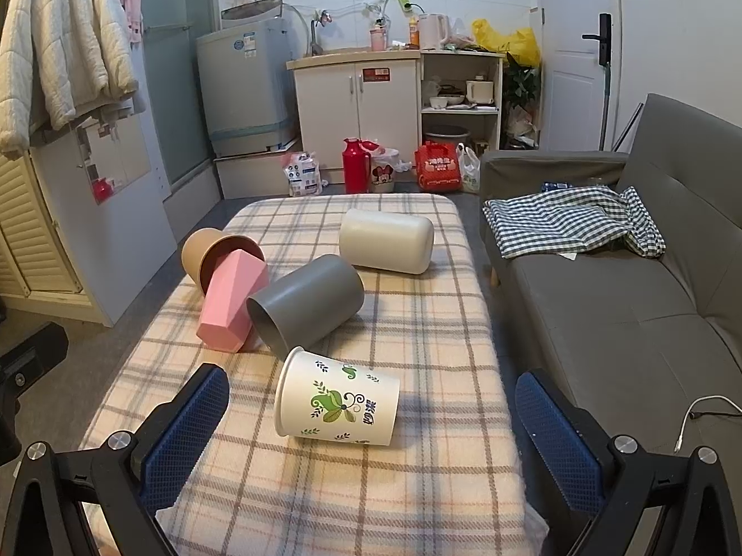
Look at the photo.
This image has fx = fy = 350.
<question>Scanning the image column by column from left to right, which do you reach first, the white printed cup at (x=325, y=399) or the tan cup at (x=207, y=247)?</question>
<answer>The tan cup</answer>
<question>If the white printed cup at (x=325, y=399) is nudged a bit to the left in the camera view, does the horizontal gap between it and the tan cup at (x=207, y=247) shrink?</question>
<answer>Yes</answer>
